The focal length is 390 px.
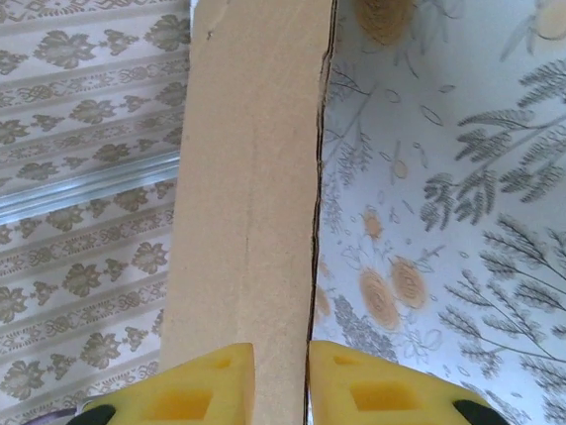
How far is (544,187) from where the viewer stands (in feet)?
0.393

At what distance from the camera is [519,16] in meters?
0.111

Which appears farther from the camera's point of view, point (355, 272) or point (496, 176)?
point (355, 272)

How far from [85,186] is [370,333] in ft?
2.324

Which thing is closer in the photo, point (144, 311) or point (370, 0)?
point (370, 0)

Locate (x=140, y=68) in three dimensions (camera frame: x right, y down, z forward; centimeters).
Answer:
(-21.1, -21.1, 56.3)

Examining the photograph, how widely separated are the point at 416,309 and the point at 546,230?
0.098 metres

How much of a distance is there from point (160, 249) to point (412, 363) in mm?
659

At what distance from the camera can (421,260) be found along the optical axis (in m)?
0.190

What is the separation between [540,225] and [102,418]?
0.132 metres

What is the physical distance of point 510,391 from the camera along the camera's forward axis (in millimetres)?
160

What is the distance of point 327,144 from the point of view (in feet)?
0.804

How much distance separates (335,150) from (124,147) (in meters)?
0.619

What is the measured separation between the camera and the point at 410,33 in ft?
0.497

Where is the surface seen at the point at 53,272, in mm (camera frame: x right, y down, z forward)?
(-449, 118, 744)

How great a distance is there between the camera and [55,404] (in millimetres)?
677

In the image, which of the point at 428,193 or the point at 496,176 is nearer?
the point at 496,176

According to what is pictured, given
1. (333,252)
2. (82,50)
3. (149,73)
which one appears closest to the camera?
(333,252)

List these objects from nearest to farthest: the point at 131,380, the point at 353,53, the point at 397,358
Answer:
the point at 353,53 → the point at 397,358 → the point at 131,380

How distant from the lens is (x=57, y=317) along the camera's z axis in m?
0.721

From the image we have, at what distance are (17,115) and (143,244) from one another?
0.333 meters

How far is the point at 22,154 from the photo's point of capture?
0.641 m

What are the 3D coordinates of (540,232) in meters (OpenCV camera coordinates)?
(0.084, 0.006, 0.125)
